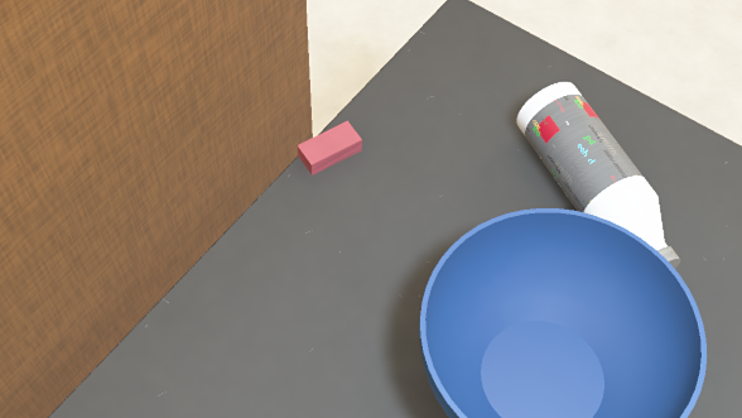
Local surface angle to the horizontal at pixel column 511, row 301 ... 40°
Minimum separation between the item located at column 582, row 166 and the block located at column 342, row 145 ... 144 mm
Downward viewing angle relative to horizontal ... 58°
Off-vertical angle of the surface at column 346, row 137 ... 90°
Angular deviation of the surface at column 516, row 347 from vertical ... 90°
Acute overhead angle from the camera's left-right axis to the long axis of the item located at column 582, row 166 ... 64°
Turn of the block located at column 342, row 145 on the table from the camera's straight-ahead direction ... 56°
